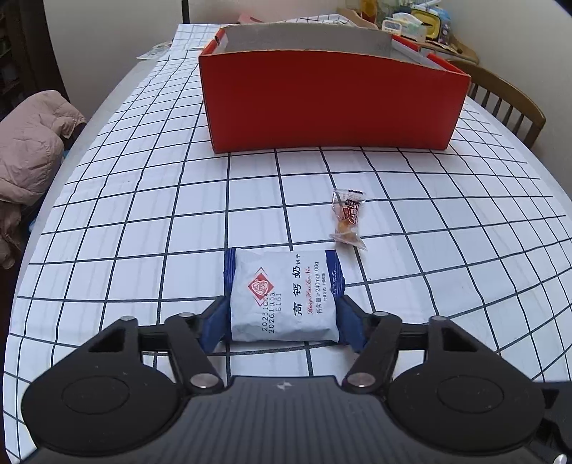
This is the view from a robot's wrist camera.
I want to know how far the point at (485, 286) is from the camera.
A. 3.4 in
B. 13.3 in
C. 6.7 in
C
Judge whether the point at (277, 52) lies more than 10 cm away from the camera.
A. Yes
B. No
A
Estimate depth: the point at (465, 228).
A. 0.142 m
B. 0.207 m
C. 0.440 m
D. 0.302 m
B
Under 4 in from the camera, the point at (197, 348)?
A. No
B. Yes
B
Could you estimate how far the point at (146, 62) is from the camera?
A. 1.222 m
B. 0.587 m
B
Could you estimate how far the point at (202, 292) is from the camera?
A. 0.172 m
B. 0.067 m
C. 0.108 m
A
